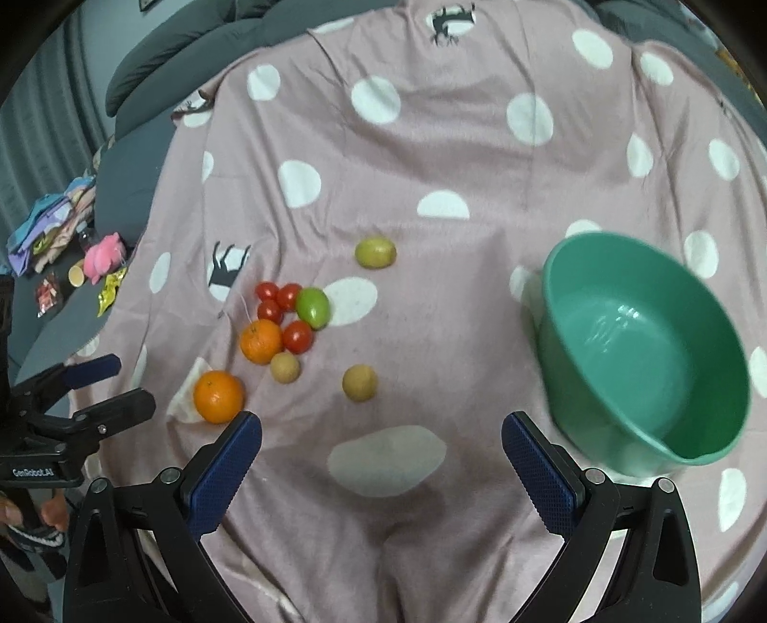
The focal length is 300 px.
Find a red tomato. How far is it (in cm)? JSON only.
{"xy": [296, 336], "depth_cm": 25.4}
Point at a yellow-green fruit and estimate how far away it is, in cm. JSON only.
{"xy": [377, 251], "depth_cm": 31.6}
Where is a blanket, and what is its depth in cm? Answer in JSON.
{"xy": [483, 132], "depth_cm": 30.0}
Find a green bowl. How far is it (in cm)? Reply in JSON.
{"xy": [605, 362], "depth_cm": 20.4}
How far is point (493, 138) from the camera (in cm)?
30.1
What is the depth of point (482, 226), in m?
0.310
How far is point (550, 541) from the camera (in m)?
0.115
